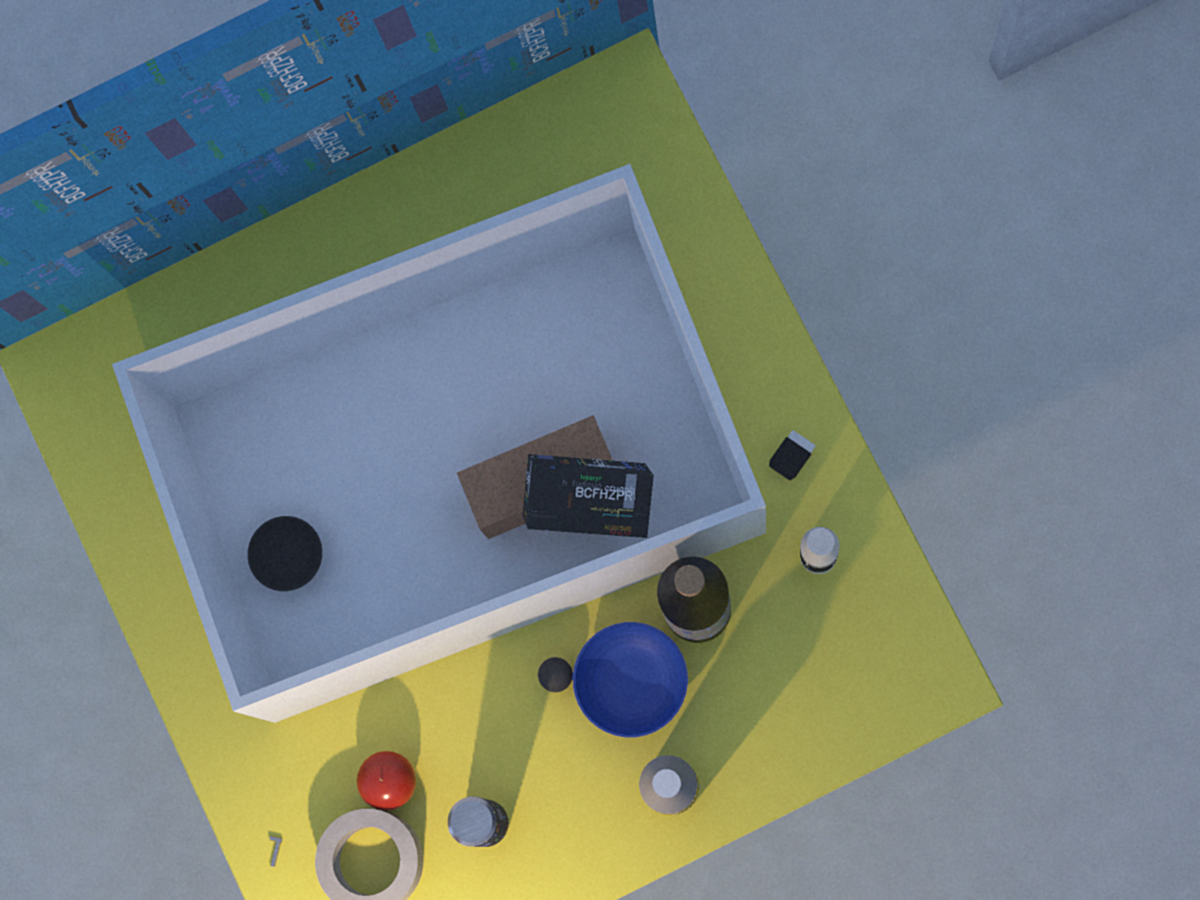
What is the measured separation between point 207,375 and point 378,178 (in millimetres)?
318

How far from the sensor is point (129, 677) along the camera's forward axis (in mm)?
3628

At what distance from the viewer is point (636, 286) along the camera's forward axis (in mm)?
2845

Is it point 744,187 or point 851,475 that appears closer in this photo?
point 851,475

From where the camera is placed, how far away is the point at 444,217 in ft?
9.44

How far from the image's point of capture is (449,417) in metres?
2.83

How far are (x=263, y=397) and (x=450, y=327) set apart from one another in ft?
0.76

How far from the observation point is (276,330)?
2.71 m

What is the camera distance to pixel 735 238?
9.350 ft

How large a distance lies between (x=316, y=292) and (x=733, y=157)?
47.09 inches

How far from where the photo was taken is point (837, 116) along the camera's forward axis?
3694mm

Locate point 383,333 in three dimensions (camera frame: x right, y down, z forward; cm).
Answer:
(-25.2, -13.6, 285.7)

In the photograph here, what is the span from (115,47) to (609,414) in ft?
4.47

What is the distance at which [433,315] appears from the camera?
2.86 m

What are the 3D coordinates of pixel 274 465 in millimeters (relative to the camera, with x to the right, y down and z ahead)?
(-377, 18, 2840)

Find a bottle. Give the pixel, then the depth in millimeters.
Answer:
[819,550], 2659 millimeters

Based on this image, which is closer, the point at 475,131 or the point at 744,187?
the point at 475,131

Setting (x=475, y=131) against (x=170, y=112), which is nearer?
(x=170, y=112)
